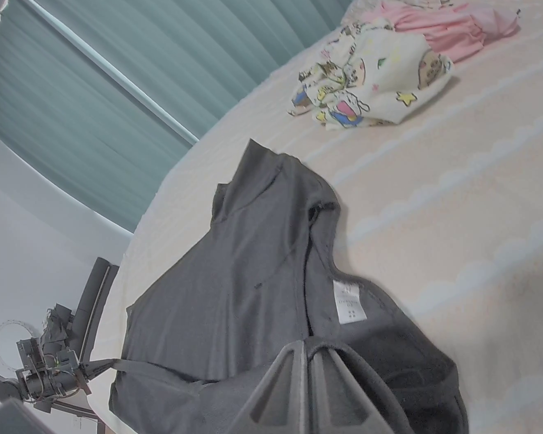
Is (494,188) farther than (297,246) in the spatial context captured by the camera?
No

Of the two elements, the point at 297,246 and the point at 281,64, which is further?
the point at 281,64

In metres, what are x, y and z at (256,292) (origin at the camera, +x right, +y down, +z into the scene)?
(-0.017, 0.078, 0.213)

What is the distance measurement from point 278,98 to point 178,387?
0.703 m

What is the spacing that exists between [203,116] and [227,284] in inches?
63.71

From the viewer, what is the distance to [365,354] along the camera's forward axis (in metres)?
0.111

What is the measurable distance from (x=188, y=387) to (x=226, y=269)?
0.480 ft

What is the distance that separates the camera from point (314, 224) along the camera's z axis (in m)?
0.204

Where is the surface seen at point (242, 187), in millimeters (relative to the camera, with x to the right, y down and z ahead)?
(-48, -49, 355)

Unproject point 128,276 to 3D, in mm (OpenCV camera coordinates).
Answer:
(-570, 221, 748)

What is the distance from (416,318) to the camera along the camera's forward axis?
0.348 feet

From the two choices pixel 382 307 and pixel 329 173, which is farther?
pixel 329 173

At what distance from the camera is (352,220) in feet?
0.605

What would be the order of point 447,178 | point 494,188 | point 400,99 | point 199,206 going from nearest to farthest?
point 494,188 < point 447,178 < point 400,99 < point 199,206

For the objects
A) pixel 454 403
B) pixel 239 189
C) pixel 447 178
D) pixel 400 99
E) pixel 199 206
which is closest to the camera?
pixel 454 403

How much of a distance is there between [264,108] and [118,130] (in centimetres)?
160.4

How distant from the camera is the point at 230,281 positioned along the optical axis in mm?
241

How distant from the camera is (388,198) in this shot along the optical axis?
170 mm

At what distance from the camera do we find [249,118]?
69.5 cm

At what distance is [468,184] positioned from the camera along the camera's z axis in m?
0.123

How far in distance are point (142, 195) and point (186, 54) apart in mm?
1409

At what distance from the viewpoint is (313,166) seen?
27.4 cm

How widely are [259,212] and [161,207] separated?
2.571 ft
